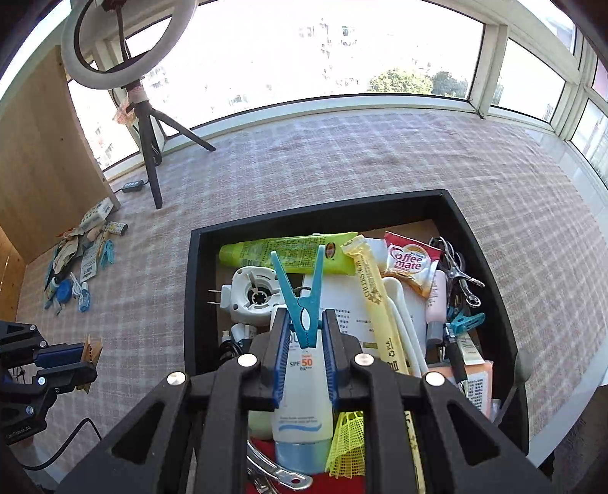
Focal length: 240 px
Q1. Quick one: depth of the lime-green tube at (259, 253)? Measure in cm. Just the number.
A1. 24.6

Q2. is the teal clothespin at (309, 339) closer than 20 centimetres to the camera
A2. yes

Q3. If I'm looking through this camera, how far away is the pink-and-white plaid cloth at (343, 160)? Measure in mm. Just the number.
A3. 364

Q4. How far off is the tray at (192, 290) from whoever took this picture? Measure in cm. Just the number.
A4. 21.3

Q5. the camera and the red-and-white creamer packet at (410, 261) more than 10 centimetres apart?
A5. yes

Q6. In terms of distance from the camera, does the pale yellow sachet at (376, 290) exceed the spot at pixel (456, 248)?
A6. no

